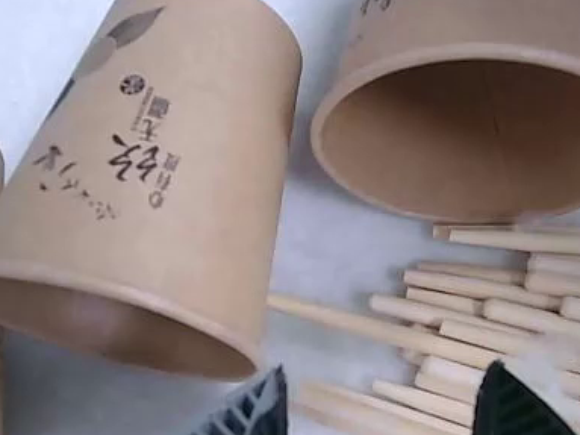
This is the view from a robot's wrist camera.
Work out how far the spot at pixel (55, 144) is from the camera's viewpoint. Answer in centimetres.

Roughly 15.1 cm.

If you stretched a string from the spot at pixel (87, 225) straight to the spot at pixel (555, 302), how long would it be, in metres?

Roughly 0.115 m.

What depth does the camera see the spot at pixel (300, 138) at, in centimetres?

Roughly 21.0 cm.

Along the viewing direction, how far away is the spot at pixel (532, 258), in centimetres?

Roughly 17.7 cm.

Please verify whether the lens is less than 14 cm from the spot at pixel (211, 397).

No.

